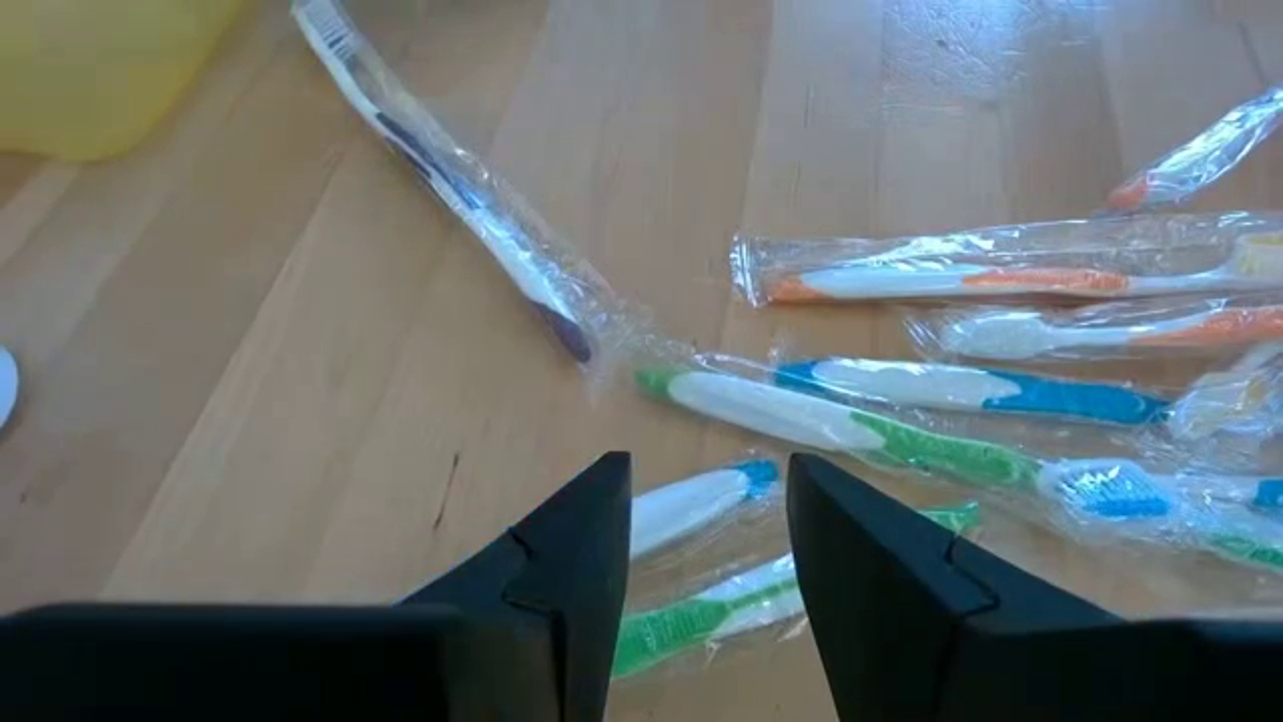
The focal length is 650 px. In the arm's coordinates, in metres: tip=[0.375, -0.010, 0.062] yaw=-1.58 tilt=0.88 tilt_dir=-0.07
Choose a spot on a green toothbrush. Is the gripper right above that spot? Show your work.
Green toothbrush: at (746, 602)
Going straight down, the gripper lands at: (667, 569)
Offset right in the image ≈ 0.018 m
Offset up in the image ≈ -0.009 m
Image right, in the arm's axes = (cos(yaw), sin(yaw)) = (cos(-1.58), sin(-1.58)) = (-0.009, -1.000)
Image up, in the arm's axes = (-sin(yaw), cos(yaw)) = (1.000, -0.009)
Move = offset right × image right + offset up × image up = 0.018 × (-0.009, -1.000) + (-0.009) × (1.000, -0.009) = (-0.009, -0.018) m
Goal = tip + move = (0.375, -0.010) + (-0.009, -0.018) = (0.366, -0.028) m
Length of the move = √((-0.009)² + (-0.018)²) = 0.02012 m
Lined up (within 0.02 m)? 0.02012 ≥ 0.02, so no
